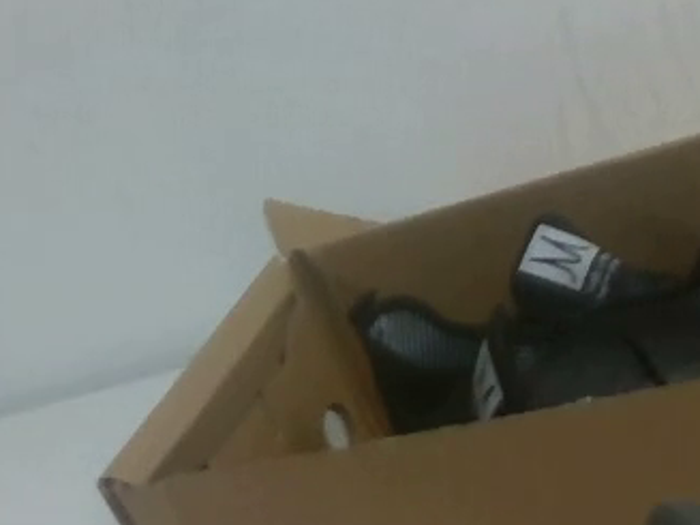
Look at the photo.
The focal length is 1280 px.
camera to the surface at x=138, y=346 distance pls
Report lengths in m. 0.968
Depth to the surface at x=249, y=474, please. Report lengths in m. 0.476
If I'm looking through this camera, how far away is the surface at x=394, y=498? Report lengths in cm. 45.9
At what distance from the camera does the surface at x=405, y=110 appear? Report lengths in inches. 32.0
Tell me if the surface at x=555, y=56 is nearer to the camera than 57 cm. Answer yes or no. No
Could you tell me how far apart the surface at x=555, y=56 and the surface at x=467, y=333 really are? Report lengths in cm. 22.7
